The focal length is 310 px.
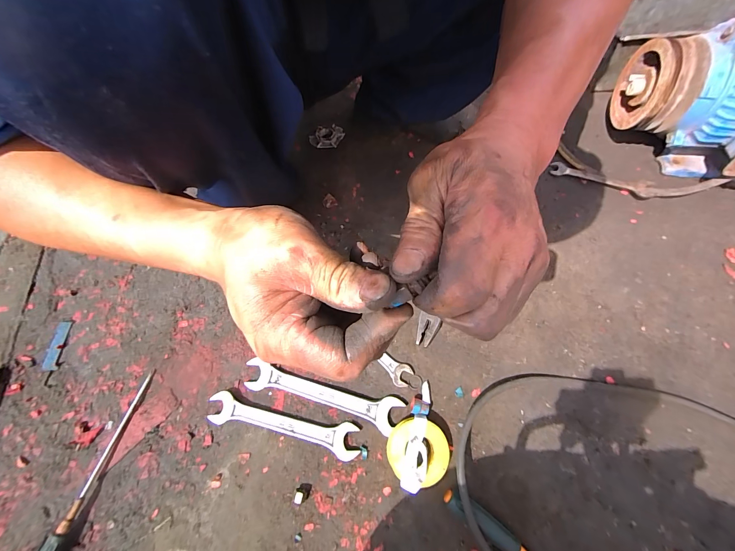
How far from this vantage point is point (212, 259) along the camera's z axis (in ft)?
0.551

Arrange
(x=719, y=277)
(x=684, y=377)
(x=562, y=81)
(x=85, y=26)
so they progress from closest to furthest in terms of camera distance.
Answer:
(x=85, y=26), (x=562, y=81), (x=684, y=377), (x=719, y=277)

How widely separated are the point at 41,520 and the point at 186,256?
1.518ft

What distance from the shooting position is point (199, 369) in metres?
0.435

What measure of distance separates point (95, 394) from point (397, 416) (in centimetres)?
41.6

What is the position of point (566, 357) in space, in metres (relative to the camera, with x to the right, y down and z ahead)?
(0.270, 0.111, 0.423)

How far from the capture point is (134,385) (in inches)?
17.04

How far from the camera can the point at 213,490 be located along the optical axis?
0.377 meters

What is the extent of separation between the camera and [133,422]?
1.351 ft

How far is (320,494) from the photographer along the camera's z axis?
376mm

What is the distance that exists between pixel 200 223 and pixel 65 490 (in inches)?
18.05

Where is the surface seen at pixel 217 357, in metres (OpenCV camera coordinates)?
(-0.212, 0.116, 0.440)

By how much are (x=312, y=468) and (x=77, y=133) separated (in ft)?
1.307

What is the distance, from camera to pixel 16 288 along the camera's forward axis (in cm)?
47.7

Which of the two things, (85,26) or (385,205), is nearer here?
(85,26)

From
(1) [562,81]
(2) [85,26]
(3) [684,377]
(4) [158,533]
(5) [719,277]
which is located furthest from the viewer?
(5) [719,277]

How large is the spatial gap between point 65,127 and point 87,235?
0.113 meters

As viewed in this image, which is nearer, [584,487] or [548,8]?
[548,8]

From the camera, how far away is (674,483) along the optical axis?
36.5 cm

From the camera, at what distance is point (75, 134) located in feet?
0.398

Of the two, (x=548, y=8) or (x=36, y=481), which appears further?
(x=36, y=481)

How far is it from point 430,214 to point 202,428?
0.422 m

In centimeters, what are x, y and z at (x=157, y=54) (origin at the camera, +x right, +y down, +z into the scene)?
(-7.3, -7.7, 11.0)
